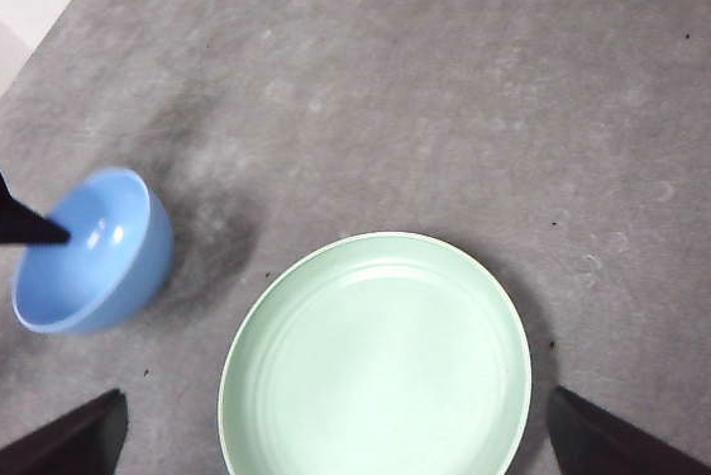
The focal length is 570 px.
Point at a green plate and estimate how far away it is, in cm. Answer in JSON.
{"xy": [373, 392], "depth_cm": 35.7}
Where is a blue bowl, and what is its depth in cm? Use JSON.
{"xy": [94, 251], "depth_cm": 48.7}
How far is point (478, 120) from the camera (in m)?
0.43
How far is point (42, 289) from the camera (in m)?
0.46
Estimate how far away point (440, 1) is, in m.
0.51
